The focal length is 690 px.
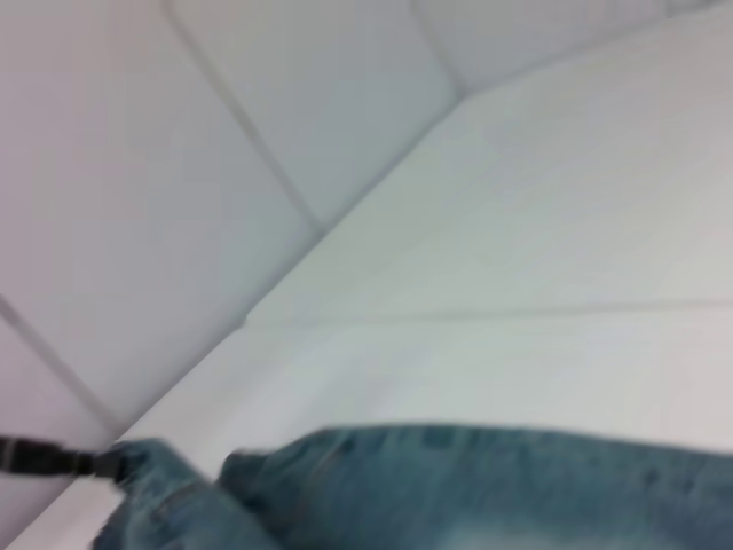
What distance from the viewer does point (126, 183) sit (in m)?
0.846

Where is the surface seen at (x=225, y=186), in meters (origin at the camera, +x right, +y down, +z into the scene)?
(-0.199, -0.121, 0.929)

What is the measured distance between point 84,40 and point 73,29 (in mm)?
16

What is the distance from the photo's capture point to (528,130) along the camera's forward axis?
0.885m

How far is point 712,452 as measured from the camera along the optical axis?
33.3 centimetres

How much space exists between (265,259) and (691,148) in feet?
1.875

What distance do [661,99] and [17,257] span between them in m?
0.707

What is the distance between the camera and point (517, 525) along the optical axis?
365 millimetres

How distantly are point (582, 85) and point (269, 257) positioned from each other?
47.5 centimetres

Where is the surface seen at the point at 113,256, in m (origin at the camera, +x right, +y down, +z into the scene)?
(-0.312, -0.025, 0.837)

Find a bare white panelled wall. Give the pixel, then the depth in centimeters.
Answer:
(173, 172), 88.3 centimeters

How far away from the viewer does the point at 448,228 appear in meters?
0.789

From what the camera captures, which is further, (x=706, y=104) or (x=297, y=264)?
(x=297, y=264)

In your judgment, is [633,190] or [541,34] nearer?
[633,190]

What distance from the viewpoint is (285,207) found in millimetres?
993

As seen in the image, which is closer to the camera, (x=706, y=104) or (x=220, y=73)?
(x=706, y=104)

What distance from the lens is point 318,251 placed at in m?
1.019

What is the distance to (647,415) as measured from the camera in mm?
378
